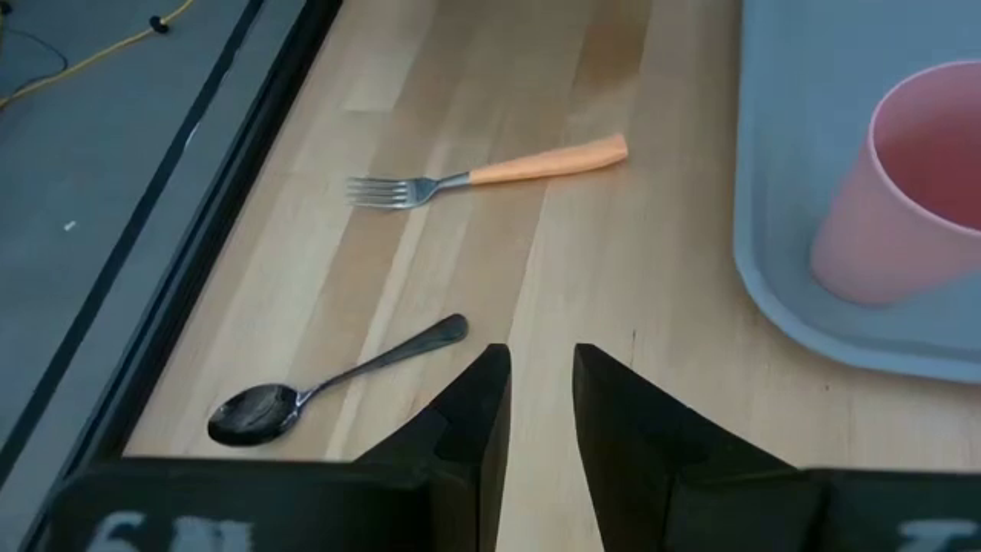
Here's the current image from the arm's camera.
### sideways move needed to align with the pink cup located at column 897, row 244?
0.160 metres to the right

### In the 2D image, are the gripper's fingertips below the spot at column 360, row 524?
no

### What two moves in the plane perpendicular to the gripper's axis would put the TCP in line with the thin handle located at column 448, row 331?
0.041 metres to the left, 0.086 metres down

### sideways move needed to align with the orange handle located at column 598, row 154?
0.061 metres to the right

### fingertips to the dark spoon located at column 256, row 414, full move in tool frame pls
0.160 metres to the left, 0.128 metres down, 0.165 metres forward

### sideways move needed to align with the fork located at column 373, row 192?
0.106 metres to the left

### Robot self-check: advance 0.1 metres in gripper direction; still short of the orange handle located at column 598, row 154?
yes

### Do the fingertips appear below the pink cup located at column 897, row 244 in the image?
yes

